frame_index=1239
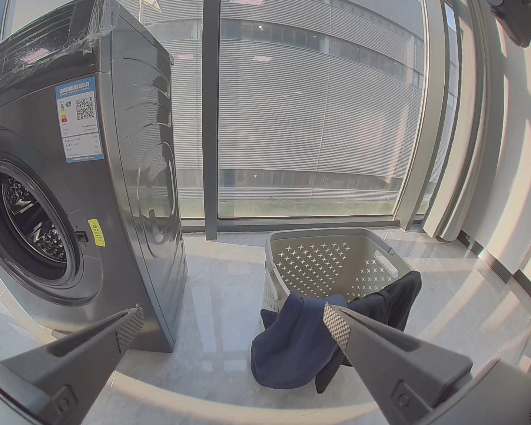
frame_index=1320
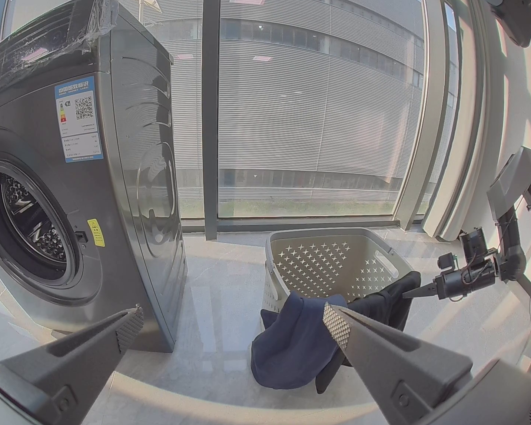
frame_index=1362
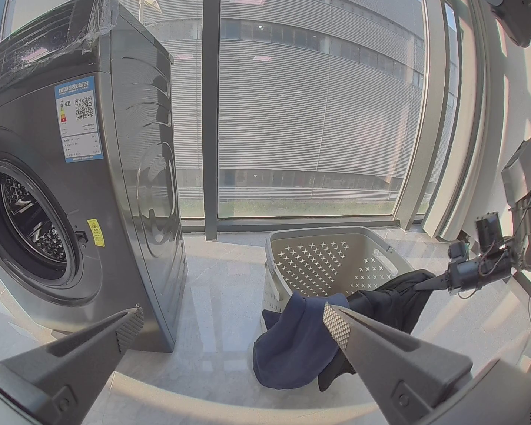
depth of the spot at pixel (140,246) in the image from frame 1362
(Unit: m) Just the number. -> 0.301
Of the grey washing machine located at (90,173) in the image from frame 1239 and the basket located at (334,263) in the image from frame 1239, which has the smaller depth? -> grey washing machine
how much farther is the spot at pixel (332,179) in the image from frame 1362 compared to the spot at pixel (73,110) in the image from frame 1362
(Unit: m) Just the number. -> 1.080
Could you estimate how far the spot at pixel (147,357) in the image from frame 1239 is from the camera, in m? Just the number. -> 0.438
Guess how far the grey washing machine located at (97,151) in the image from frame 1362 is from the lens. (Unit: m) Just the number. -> 0.185
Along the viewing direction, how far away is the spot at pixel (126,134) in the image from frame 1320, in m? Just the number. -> 0.236
